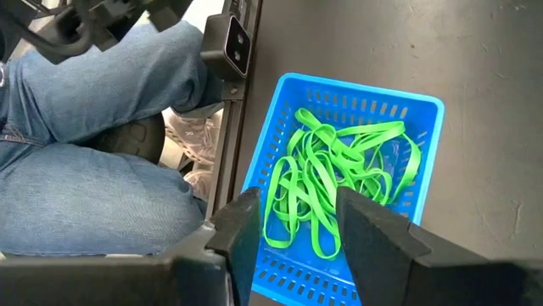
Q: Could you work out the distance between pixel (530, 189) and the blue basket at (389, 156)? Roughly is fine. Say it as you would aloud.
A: ten centimetres
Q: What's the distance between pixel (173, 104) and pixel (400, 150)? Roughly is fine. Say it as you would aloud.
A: forty-eight centimetres
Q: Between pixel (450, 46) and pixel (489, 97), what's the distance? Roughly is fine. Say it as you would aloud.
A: five centimetres
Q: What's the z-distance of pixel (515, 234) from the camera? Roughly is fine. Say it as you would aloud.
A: nineteen centimetres
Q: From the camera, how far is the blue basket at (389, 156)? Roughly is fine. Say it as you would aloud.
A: twenty-two centimetres
